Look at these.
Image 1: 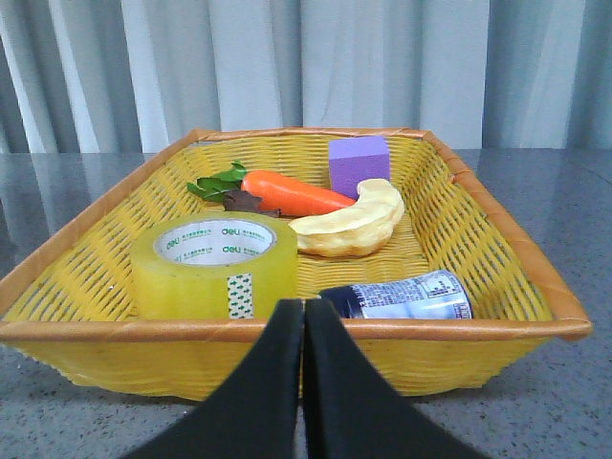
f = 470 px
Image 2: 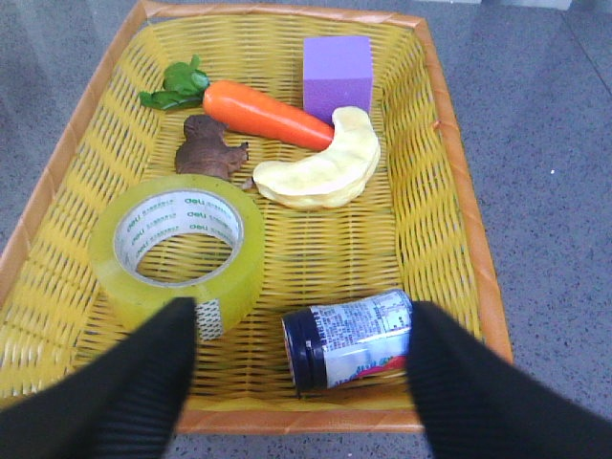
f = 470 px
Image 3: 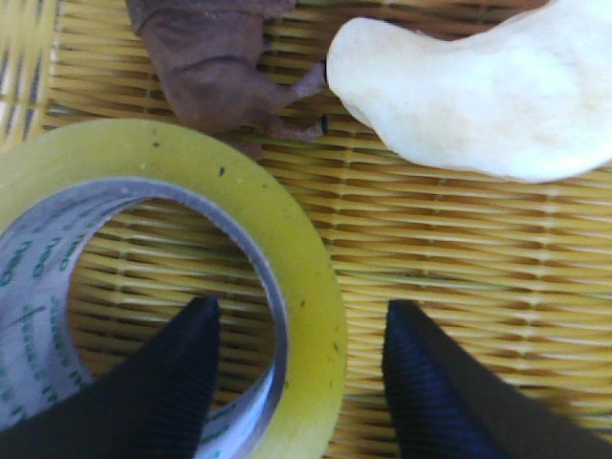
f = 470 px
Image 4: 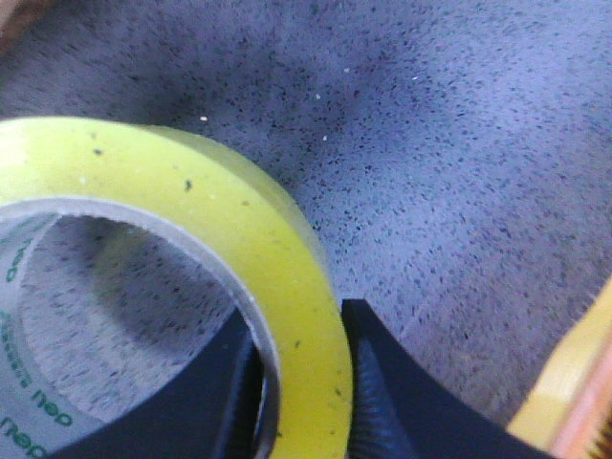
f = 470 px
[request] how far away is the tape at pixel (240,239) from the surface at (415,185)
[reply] approximately 16.2 cm
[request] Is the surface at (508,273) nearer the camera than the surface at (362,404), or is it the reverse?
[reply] the surface at (362,404)
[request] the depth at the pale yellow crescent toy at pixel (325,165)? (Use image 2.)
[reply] approximately 36.5 cm
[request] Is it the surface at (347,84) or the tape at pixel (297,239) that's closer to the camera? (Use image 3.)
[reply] the tape at pixel (297,239)
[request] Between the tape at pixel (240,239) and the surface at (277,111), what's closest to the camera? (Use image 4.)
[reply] the tape at pixel (240,239)
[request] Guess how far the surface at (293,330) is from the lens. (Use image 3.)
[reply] approximately 11.7 cm
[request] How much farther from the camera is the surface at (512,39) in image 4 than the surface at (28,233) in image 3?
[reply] 11.4 cm
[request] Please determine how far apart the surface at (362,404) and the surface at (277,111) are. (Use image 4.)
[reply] approximately 17.5 cm
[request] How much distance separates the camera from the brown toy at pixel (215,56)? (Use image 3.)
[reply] approximately 14.4 cm
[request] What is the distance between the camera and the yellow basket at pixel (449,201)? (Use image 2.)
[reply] approximately 32.8 cm
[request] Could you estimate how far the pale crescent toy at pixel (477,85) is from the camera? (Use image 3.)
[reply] approximately 13.3 cm
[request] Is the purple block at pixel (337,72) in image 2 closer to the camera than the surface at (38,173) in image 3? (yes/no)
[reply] no
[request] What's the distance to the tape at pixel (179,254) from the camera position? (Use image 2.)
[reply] approximately 35.2 cm
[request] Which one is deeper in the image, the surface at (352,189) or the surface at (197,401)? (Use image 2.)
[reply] the surface at (352,189)
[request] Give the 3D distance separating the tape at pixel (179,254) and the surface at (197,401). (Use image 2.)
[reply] approximately 12.7 cm
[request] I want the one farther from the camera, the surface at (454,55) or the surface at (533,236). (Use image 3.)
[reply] the surface at (533,236)
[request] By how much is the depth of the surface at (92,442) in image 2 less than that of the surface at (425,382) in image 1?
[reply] 17.7 cm
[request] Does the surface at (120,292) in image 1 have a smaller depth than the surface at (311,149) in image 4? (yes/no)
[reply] no
